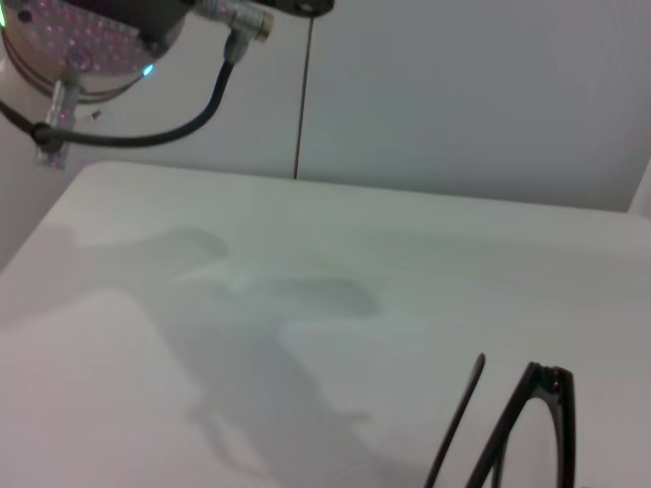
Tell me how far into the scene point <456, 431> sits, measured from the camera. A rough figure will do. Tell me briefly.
0.44 metres or so.

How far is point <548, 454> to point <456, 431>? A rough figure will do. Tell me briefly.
~0.07 metres

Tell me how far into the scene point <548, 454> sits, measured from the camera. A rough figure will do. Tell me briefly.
0.44 metres, roughly.

